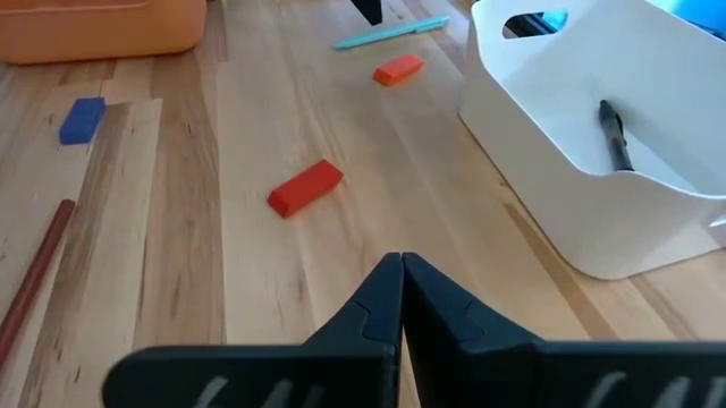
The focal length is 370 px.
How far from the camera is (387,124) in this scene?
0.29 metres

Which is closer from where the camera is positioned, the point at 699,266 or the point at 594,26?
the point at 699,266

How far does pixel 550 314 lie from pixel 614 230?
5.4 centimetres

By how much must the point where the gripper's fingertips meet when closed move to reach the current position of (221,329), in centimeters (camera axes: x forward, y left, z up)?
(7.4, 8.4, -4.4)

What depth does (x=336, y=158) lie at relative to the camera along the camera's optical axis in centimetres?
26.6

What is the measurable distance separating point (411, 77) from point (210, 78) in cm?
18.1

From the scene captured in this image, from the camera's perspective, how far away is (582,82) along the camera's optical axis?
0.32 m

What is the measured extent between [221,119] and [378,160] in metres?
0.13

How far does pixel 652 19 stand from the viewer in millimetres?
260

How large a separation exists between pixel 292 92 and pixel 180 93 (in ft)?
0.31

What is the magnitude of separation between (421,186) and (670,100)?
18.9 cm

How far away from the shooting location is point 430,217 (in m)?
0.23

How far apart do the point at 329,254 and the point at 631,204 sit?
0.498 ft

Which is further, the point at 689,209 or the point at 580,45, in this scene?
the point at 580,45

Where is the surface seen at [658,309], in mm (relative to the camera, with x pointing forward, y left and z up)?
(198, -158, -57)

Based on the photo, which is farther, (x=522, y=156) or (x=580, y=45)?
(x=580, y=45)

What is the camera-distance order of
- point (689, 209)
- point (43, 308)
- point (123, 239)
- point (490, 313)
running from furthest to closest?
point (123, 239), point (43, 308), point (689, 209), point (490, 313)

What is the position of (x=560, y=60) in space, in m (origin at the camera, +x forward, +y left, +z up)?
(0.308, -0.162, 0.122)

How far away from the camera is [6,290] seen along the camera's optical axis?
0.629 ft

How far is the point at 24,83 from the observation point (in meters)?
0.31

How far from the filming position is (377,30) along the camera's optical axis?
39.9 centimetres

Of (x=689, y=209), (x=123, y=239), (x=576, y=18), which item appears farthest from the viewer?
(x=576, y=18)

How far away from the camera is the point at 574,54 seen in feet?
1.00

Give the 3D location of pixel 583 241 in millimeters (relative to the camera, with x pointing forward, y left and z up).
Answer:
(198, -116, -20)

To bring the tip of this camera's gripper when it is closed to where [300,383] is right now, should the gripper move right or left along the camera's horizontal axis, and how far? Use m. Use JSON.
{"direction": "left", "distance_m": 0.017}

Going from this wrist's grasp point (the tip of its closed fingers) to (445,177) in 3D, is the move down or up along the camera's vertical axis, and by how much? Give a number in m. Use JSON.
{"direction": "up", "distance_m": 0.038}

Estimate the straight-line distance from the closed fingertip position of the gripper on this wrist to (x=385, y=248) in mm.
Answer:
109
